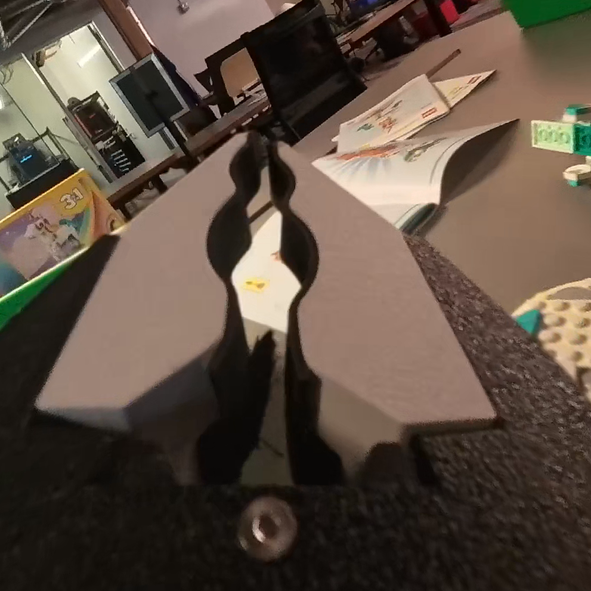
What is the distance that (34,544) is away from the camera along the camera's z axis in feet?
0.174

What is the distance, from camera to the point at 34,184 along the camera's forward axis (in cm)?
290.2

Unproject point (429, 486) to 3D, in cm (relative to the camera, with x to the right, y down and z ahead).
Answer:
(1.6, 2.1, 6.6)

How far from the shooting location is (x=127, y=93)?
1.995m

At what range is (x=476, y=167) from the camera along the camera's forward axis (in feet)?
1.098

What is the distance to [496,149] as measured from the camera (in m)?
0.340

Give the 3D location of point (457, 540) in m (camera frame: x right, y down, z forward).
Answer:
(0.016, 0.023, 0.057)

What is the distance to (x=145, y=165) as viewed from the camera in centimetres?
260.0

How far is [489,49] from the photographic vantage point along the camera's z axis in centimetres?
55.8

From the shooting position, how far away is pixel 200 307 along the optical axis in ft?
0.267

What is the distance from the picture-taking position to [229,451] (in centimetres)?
22.8
